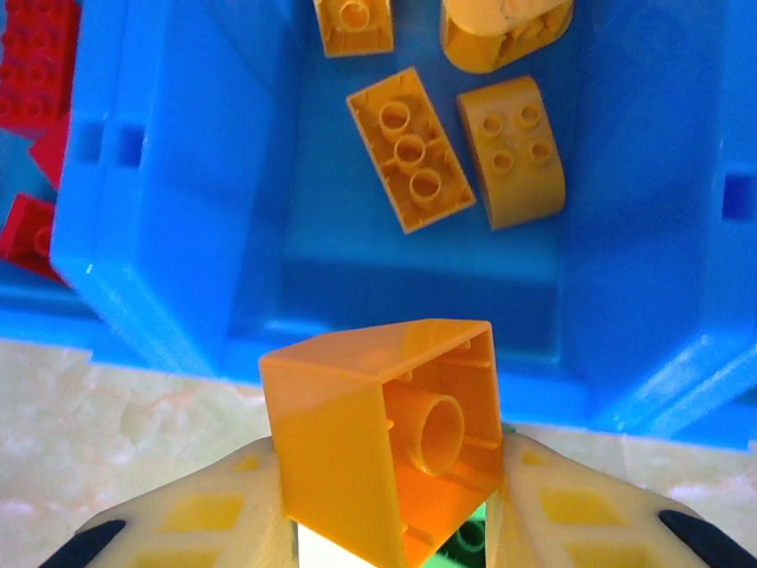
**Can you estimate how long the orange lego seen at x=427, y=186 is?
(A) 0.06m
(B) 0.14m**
(A) 0.06m

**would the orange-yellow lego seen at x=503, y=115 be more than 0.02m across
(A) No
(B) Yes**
(B) Yes

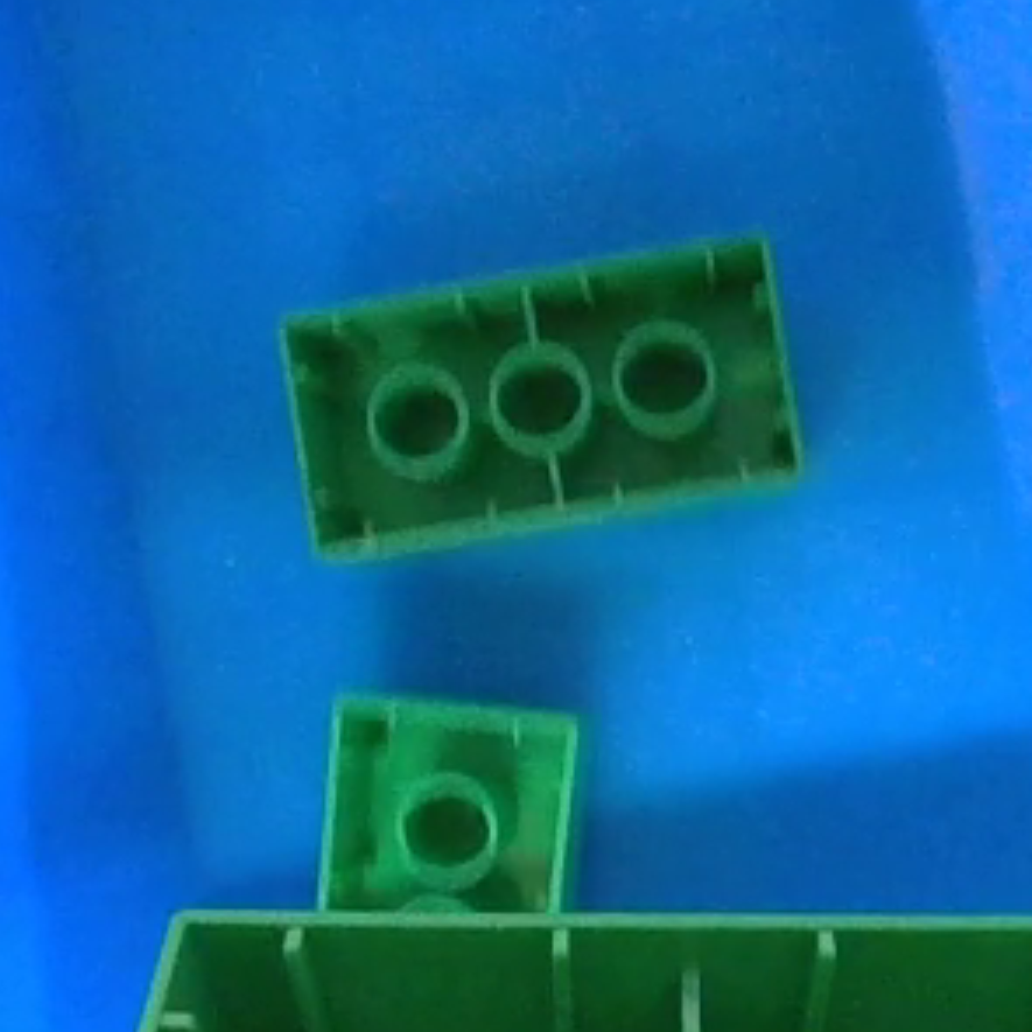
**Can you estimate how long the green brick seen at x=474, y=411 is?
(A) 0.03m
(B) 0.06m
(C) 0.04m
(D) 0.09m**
(B) 0.06m

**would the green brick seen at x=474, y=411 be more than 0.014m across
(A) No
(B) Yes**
(B) Yes

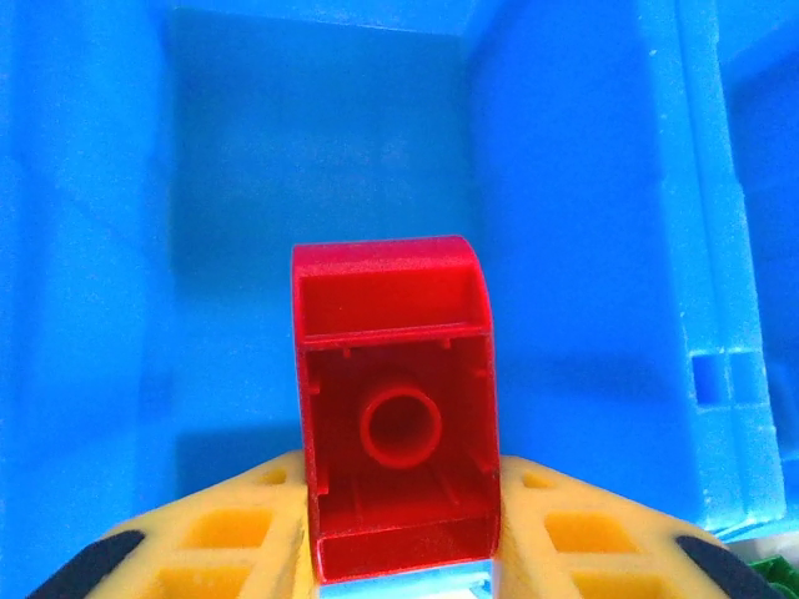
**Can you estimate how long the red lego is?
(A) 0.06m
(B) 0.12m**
(A) 0.06m

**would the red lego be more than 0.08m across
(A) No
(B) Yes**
(A) No

